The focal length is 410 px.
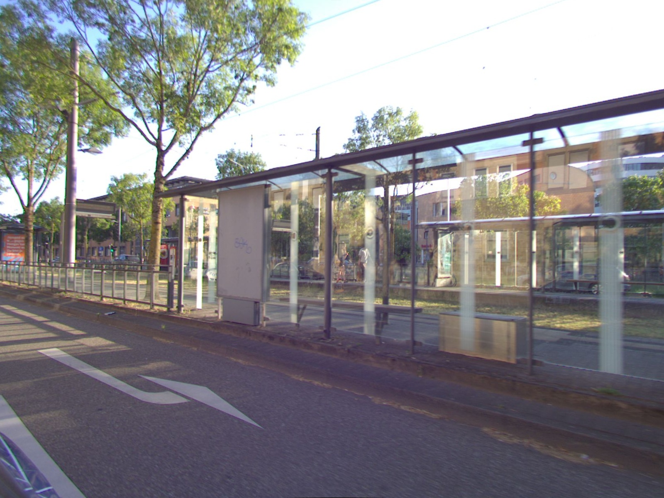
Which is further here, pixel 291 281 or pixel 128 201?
pixel 128 201

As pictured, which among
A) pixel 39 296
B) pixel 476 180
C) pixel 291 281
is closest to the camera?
pixel 476 180

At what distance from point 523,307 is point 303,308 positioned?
24.2 feet

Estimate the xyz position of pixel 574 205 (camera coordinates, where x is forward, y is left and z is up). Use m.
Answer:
(65.25, -38.68, 6.78)

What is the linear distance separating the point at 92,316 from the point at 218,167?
1858 centimetres

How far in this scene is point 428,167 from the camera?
6.39 meters

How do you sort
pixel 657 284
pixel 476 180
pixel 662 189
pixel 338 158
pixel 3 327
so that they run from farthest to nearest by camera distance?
pixel 662 189
pixel 657 284
pixel 3 327
pixel 338 158
pixel 476 180

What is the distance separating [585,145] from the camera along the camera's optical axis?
195 inches

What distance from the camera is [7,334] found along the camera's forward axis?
26.0 feet

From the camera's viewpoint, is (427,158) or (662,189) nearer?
(427,158)

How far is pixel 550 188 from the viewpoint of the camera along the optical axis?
205 ft

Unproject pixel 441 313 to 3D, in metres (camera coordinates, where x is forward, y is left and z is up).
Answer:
(11.00, -2.94, -1.66)

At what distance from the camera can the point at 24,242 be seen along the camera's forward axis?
20.2m

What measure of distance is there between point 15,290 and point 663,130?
19583 mm

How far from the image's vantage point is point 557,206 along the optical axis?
1430 inches

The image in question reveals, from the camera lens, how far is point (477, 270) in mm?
4329

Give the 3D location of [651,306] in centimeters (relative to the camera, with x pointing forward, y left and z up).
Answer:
(1061, -831, -144)

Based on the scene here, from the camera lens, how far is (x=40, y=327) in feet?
28.5

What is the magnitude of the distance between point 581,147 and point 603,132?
5.30 ft

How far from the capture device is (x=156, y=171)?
10.7 meters

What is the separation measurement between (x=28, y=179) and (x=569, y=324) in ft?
75.3

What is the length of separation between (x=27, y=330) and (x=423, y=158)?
8359 mm

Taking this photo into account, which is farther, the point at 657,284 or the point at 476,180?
the point at 657,284
